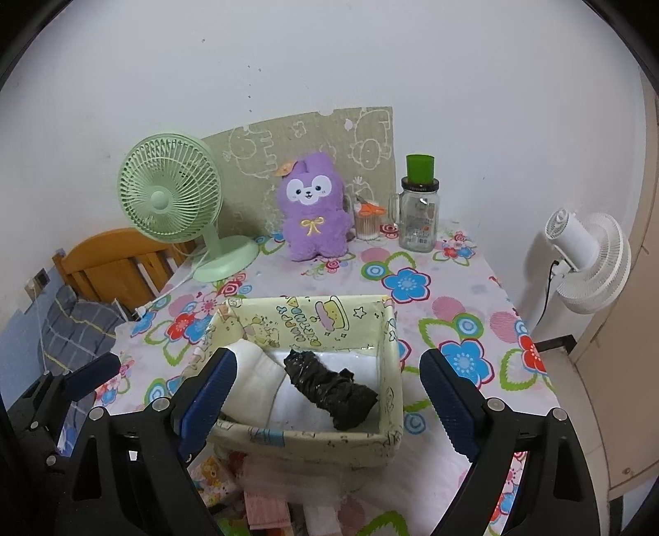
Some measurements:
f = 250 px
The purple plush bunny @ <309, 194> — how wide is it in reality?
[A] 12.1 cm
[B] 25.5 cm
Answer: A
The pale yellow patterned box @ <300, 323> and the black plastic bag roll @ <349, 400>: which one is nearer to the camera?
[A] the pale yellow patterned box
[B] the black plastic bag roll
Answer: B
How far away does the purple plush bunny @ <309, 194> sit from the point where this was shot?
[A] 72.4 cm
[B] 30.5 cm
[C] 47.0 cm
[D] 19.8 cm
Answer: C
